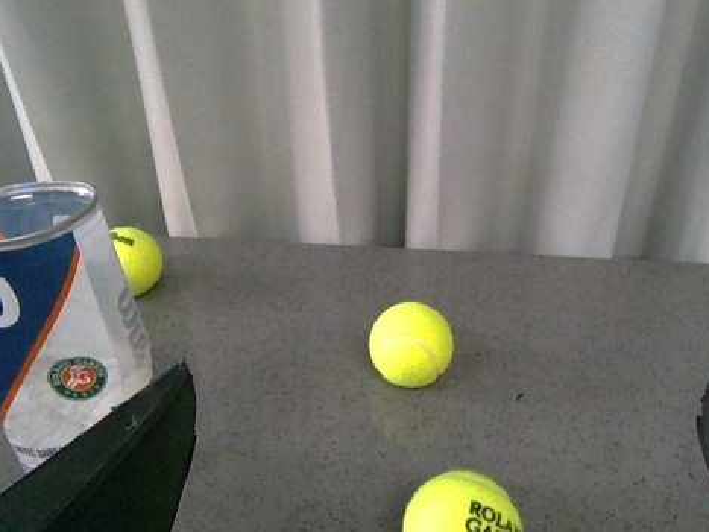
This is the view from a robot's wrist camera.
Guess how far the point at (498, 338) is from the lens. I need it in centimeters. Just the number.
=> 55.3
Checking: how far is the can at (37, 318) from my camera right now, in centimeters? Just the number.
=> 31.0
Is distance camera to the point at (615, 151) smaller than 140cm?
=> yes
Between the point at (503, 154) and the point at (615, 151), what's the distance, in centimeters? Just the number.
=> 11.4
